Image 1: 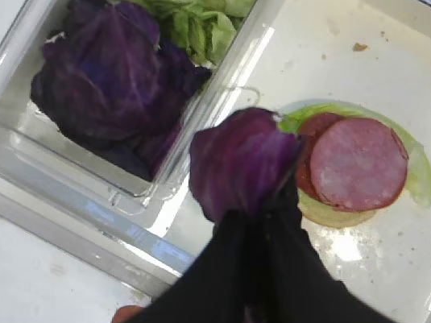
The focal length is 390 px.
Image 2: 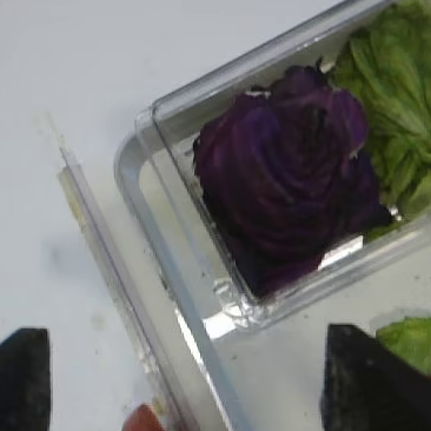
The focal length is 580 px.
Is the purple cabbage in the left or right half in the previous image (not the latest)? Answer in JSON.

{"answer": "left"}

